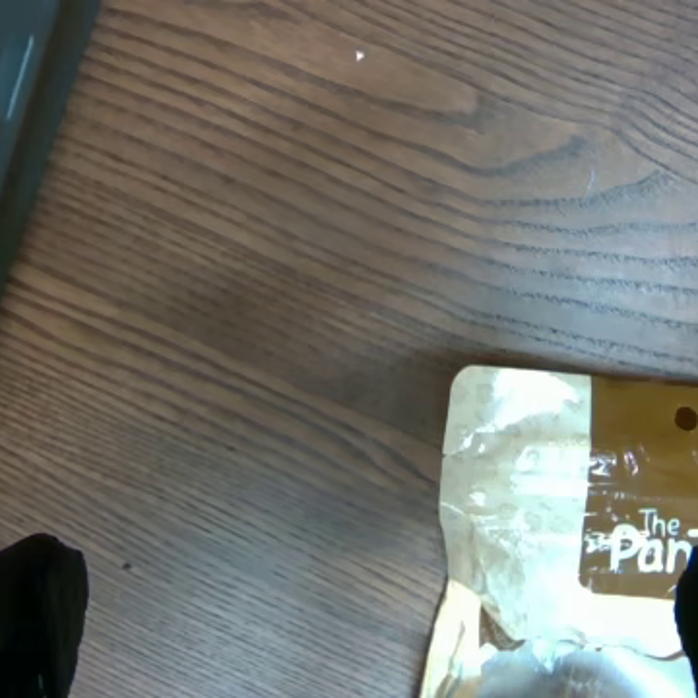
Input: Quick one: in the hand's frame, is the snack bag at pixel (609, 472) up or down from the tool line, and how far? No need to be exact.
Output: It's 4 cm down in the gripper's frame.
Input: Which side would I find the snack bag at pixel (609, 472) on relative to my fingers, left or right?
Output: Going by the photo, right.
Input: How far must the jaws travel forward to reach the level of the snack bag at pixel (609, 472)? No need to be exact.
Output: 8 cm from the fingertips.
